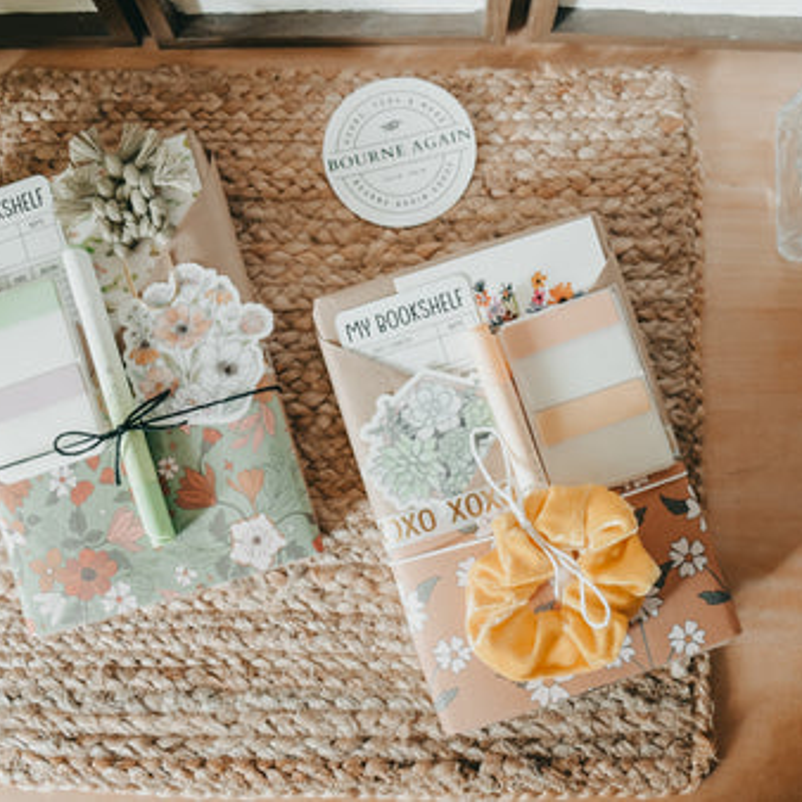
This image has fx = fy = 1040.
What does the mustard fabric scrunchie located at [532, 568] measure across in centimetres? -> 8.8
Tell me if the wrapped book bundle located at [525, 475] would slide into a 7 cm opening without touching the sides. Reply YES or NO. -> NO
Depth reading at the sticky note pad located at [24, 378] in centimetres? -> 47.8
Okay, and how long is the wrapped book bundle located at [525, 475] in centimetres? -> 20.2
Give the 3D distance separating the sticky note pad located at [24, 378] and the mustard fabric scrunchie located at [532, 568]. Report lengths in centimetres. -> 24.4
